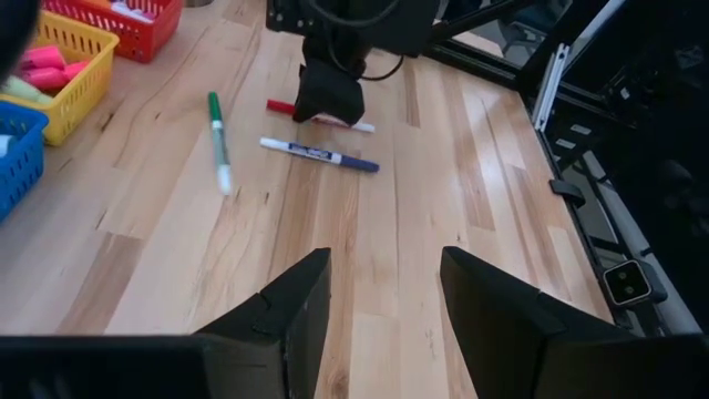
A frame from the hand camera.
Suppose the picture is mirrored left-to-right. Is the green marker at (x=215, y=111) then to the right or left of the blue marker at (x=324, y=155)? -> right
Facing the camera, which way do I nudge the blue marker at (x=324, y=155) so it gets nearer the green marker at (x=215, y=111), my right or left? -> right
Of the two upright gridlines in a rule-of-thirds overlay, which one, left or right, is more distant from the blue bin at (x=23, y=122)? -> right
